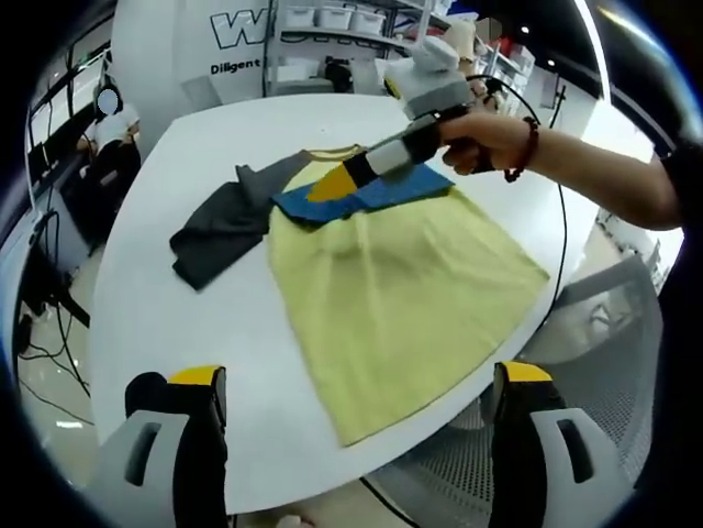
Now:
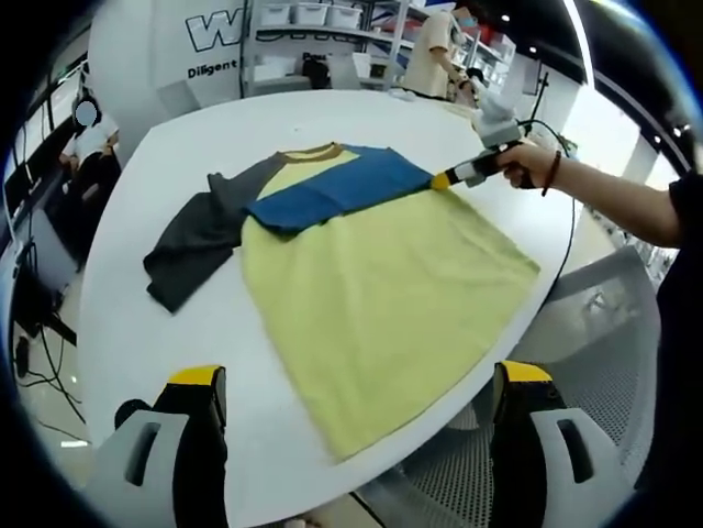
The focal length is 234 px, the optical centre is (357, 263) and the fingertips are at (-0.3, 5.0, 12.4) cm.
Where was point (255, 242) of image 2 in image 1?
[280, 230]
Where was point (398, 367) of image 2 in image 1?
[411, 358]
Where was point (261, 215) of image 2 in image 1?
[287, 206]
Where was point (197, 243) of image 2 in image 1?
[224, 228]
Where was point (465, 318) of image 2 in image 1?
[477, 315]
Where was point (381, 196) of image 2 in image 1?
[402, 197]
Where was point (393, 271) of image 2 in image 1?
[411, 267]
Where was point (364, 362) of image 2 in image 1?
[378, 352]
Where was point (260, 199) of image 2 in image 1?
[286, 192]
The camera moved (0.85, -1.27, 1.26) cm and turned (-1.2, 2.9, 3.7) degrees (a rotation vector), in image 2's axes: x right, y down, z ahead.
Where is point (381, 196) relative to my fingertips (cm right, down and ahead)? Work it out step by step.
Match in image 1: (402, 197)
Lens distortion: small
With the camera's turn undone = (402, 197) rotated by (1.2, -2.9, -3.7) degrees = (386, 190)
Shift in y = 190 - 196 = -6 px, too small to triangulate
Estimated depth: about 32.6 cm
Right of the camera: about 3.5 cm
Down from the camera: about -9.7 cm
Offset = (right, down, depth) - fingertips = (3.5, -9.7, 32.6) - (-0.3, 5.0, 12.4) = (3.8, -14.7, 20.2) cm
Would the fingertips close on that exact spot? no
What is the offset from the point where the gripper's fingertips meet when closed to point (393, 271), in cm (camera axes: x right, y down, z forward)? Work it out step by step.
Match in image 1: (411, 267)
Lens distortion: small
With the camera's turn undone = (411, 267) rotated by (1.2, -2.9, -3.7) degrees = (399, 259)
Shift in y = 259 - 271 = -12 px
Pixels from centre = 259 - 263 = -4 px
Depth = (focal length * move down - pixels from centre * move ahead) / shift = (234 * (-1.27) - (-4) * 1.26) / (-12) = (-297.18 - (-5.04)) / (-12) = -292.14 / (-12) = 24.3 cm
Right of the camera = (x - centre x) * depth / focal length = (393 - 357) * 24.3 / 234 = 3.7 cm
Down from the camera = (y - centre y) * depth / focal length = (271 - 263) * 24.3 / 234 = 0.8 cm
Offset = (right, down, depth) - fingertips = (3.7, 0.8, 24.3) - (-0.3, 5.0, 12.4) = (4.0, -4.2, 11.9) cm
Would the fingertips close on that exact spot? no
